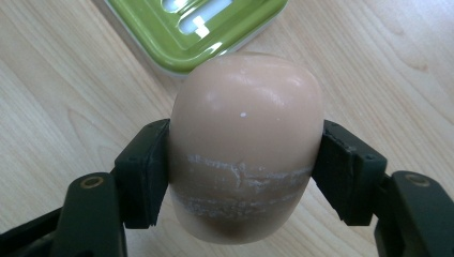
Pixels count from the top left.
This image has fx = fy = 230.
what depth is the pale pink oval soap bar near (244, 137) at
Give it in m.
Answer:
0.07
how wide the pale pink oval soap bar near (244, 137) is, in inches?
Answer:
2
